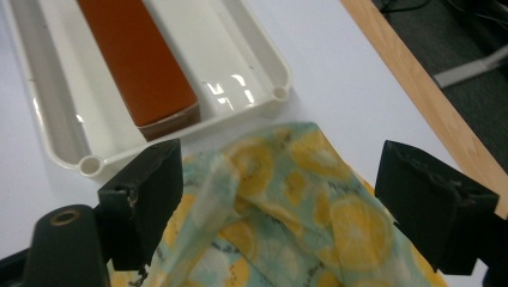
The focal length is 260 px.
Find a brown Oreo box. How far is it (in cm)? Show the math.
Position in the image: (157, 93)
Endpoints: (112, 73), (168, 46)
Size in pixels = √((168 - 112)² + (73 - 46)²) = 62 px
Real size ≈ 4.7 cm
Distance from the camera = focal length × real size / size in pixels = 260 × 4.7 / 62 = 19.7 cm
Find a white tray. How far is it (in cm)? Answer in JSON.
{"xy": [231, 62], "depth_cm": 28.1}
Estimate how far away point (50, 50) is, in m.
0.24
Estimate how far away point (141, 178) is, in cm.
6.8
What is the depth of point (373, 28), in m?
0.38
